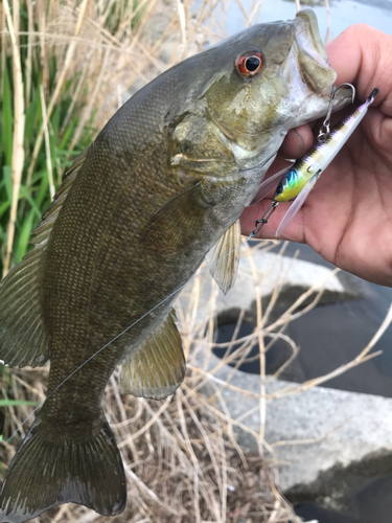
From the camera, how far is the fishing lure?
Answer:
242 mm
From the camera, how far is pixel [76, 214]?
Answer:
252 mm
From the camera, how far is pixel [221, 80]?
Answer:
239 mm
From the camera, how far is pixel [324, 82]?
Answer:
227 mm
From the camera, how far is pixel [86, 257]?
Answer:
257 mm
